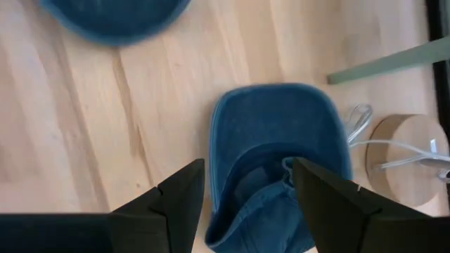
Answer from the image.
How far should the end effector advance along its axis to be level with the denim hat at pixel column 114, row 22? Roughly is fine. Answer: 6 inches.
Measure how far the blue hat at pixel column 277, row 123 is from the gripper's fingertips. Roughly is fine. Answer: 7 inches.
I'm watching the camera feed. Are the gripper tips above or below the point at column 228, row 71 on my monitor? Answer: Below.
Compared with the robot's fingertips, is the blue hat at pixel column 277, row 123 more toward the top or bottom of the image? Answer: Top.
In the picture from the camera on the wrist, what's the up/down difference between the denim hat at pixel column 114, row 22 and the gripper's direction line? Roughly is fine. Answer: Up by 3 inches.
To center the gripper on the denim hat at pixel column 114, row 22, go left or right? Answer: Left.
